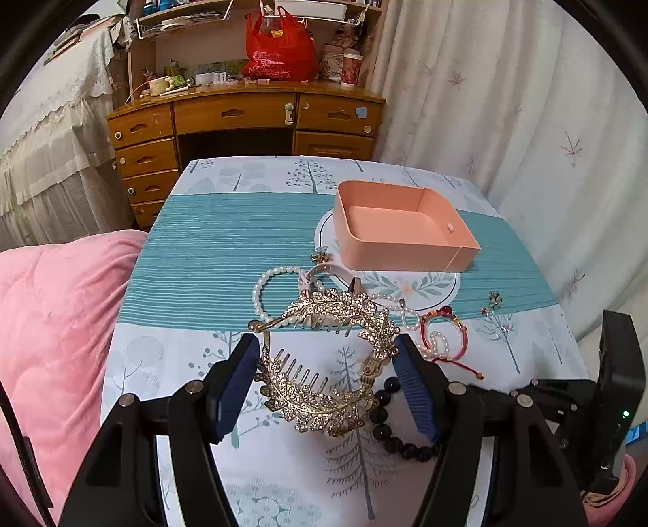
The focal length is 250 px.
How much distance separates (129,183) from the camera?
0.849 m

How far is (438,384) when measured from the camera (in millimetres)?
76

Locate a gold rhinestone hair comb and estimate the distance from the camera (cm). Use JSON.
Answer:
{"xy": [324, 365], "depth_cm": 21.1}

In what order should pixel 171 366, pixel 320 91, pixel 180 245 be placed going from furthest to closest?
pixel 320 91
pixel 180 245
pixel 171 366

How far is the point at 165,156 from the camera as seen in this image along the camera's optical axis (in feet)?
2.676

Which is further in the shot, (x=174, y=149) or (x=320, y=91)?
(x=174, y=149)

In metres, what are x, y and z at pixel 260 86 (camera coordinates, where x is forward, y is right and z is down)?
(0.720, -0.230, -0.712)

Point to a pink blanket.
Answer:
(53, 324)

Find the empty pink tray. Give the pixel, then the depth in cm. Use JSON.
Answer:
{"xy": [405, 251], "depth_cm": 26.5}

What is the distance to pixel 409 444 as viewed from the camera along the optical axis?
165 millimetres

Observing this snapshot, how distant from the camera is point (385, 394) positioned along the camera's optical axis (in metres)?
0.193

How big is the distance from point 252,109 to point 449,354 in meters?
0.970

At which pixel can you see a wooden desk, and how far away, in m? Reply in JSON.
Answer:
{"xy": [243, 117], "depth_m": 0.781}

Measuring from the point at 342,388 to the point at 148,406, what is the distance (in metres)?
0.166

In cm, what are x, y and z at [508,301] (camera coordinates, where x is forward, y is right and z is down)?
(28.7, 27.0, 3.7)

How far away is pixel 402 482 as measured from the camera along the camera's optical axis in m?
0.146

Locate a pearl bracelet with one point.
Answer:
(263, 292)

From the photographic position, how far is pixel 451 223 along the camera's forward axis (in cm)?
32.8

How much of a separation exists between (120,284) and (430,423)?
21.48 inches

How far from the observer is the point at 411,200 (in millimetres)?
361

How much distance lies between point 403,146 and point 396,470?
2.899ft

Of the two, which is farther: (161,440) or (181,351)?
(181,351)
